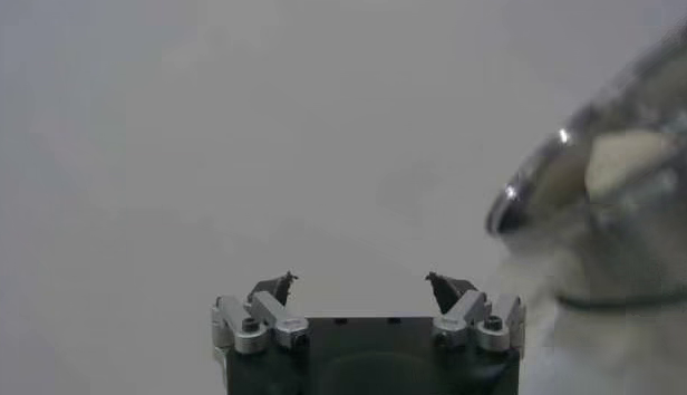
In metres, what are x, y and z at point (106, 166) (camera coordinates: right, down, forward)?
(-0.409, -0.053, 0.625)

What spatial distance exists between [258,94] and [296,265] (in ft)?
0.949

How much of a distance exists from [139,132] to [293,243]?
1.070 feet

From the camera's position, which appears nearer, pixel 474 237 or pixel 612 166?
pixel 612 166

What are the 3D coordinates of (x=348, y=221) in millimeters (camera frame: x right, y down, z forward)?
(8, 39, 598)

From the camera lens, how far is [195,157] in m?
0.615

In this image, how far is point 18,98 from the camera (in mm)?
634

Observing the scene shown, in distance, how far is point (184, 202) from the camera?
2.023 ft

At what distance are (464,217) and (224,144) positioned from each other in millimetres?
410

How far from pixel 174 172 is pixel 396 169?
0.372 meters

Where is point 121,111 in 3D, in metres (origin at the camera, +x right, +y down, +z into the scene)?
(-0.383, -0.148, 0.623)

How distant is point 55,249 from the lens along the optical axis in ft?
2.061

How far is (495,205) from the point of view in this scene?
359 millimetres

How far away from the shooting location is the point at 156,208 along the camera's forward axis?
61.9 cm

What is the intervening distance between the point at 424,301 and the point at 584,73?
1.424 ft

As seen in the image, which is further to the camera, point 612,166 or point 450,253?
point 450,253

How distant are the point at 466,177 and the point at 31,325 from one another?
2.559ft

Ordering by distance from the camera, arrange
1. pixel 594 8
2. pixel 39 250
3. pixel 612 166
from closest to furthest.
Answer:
pixel 612 166, pixel 594 8, pixel 39 250

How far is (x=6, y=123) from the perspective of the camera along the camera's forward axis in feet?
2.083

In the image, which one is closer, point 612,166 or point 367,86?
point 612,166

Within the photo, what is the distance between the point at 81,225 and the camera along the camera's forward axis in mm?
627

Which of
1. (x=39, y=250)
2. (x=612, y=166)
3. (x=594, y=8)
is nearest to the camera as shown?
(x=612, y=166)

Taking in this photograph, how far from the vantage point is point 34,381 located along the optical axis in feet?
2.054
